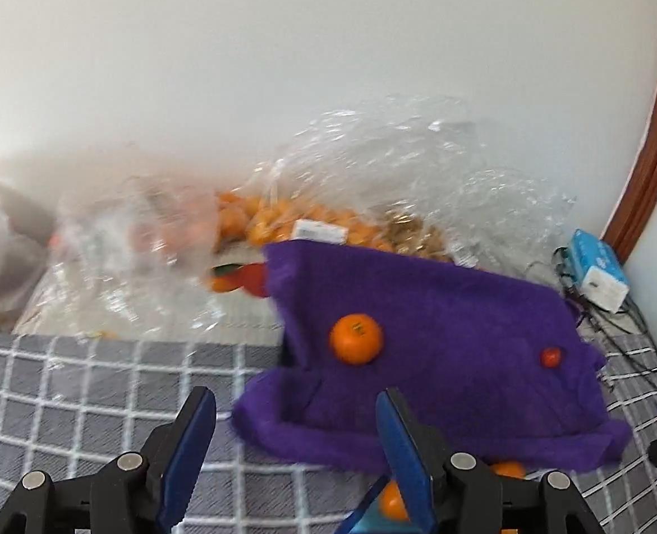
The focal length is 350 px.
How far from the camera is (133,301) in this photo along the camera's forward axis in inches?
10.38

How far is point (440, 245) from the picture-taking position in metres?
0.389

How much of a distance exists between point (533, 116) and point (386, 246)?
0.318 meters

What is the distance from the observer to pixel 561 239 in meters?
0.554

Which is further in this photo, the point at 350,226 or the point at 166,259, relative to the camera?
the point at 350,226

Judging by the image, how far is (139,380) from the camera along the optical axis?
229 mm

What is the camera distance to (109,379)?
221 mm

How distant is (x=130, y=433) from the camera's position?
197mm

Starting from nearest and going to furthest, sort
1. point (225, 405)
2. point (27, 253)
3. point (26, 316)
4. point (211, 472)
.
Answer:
1. point (211, 472)
2. point (225, 405)
3. point (26, 316)
4. point (27, 253)

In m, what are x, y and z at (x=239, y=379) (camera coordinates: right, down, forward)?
(-0.068, 0.086, 0.250)

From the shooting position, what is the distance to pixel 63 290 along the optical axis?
23.7 cm

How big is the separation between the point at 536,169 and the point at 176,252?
0.525m

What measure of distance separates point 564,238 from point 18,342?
0.819 meters

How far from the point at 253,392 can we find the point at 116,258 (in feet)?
0.595

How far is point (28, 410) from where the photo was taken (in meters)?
0.179

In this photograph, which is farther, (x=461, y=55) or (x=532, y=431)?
(x=461, y=55)

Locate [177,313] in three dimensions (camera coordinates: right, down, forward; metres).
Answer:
(-0.127, 0.037, 0.268)

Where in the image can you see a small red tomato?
(551,357)
